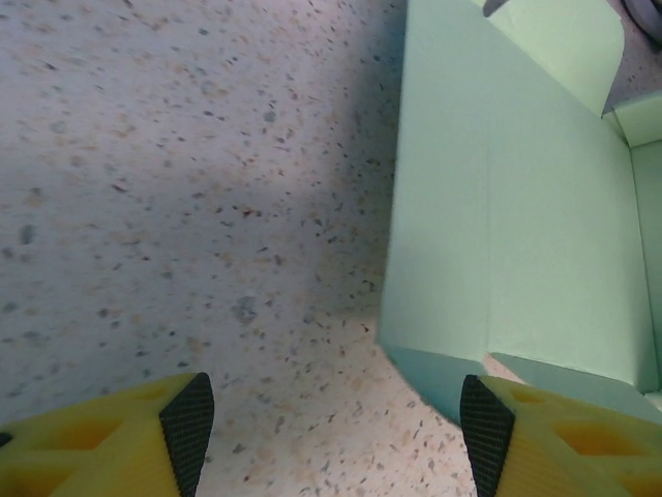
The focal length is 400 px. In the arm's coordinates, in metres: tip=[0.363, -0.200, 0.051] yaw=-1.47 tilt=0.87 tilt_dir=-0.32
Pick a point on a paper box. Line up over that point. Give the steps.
Paper box: at (524, 253)
Spot straight below the gripper: (284, 389)
Offset right in the image ≈ 0.099 m
Offset up in the image ≈ 0.053 m
Image right, in the arm's axes = (cos(yaw), sin(yaw)) = (cos(-1.47), sin(-1.47)) = (0.101, -0.995)
Image up, in the arm's axes = (-sin(yaw), cos(yaw)) = (0.995, 0.101)
Move = offset right * image right + offset up * image up = 0.099 * (0.101, -0.995) + 0.053 * (0.995, 0.101) = (0.063, -0.093) m
Goal = tip + move = (0.363, -0.200) + (0.063, -0.093) = (0.426, -0.293) m
Distance to move = sqrt(0.063^2 + (-0.093)^2) = 0.112 m
Lined up to begin with (within 0.02 m)? 0.112 >= 0.02, so no
